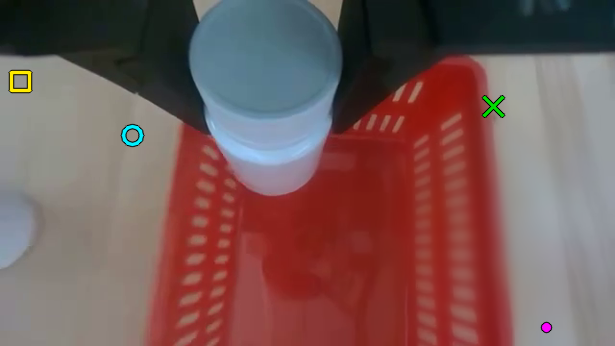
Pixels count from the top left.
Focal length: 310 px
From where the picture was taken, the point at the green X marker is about 0.182 m away.
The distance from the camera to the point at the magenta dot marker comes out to 0.151 m.
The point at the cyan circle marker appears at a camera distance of 0.170 m.
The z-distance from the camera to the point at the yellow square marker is 0.176 m.
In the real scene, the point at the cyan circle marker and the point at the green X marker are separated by 0.207 m, point to point.
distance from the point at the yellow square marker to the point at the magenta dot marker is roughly 0.310 m
